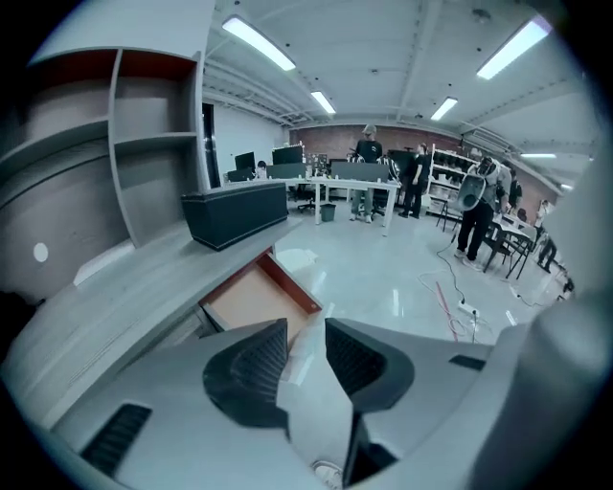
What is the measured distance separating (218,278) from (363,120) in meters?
5.59

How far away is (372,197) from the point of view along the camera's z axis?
2.58m

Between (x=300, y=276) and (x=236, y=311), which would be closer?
(x=236, y=311)

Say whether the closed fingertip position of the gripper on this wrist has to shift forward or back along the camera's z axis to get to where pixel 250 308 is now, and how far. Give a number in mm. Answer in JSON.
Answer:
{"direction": "forward", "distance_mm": 183}

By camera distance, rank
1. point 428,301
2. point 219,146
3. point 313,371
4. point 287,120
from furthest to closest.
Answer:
point 287,120 > point 219,146 > point 428,301 > point 313,371

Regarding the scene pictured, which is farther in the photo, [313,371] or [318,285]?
[318,285]

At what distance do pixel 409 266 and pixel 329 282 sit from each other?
0.98m

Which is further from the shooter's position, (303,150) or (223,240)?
(303,150)

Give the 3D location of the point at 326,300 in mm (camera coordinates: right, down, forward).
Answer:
(166, 428, 1100)

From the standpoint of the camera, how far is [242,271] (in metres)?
0.32

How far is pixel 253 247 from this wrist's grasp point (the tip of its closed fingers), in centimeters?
17.0

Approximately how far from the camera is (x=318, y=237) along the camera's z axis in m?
2.14

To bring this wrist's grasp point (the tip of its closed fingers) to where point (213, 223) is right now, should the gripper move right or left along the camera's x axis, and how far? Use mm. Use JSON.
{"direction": "left", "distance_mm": 151}

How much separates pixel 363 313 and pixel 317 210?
1.92m

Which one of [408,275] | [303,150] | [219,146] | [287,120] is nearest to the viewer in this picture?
[408,275]

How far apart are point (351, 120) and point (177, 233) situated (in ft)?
18.15

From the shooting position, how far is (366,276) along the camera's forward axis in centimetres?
133.2

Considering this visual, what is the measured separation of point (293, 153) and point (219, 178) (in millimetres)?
2087

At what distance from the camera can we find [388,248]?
1.80m

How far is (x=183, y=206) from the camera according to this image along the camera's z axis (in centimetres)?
23.0

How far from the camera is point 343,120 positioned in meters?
3.72

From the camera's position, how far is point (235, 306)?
269 mm

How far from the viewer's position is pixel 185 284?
5.75 inches

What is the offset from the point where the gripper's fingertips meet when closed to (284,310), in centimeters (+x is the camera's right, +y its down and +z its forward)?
(-6.0, 11.1, 23.8)

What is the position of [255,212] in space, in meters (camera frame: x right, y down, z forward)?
(-0.099, -0.067, 0.273)

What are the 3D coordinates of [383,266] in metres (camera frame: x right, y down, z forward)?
(0.856, 0.220, 1.453)

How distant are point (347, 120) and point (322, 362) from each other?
18.887 ft
